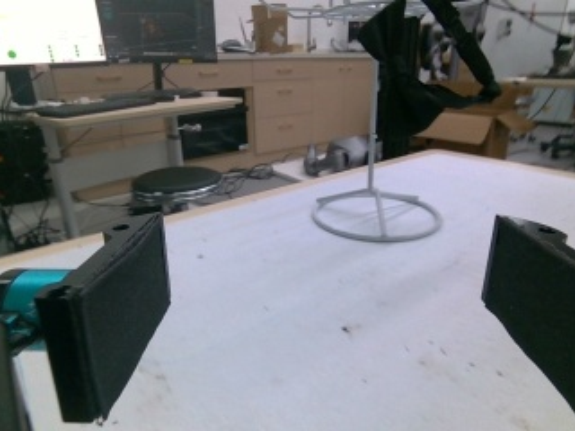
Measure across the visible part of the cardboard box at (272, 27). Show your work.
Real span ~ 27.1 cm
Opposite edges: (253, 30), (287, 26)
Span in the image = sqrt((287 - 253)**2 + (30 - 26)**2) = 34 px
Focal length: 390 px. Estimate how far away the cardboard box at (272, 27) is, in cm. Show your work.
Depth = focal length * real span / span in the image = 390 * 27.1 / 34 = 310.9 cm
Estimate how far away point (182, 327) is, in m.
0.255
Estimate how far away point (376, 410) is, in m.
0.192
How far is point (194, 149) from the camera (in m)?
2.803
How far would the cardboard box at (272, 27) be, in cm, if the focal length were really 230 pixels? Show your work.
Depth = focal length * real span / span in the image = 230 * 27.1 / 34 = 183.3 cm
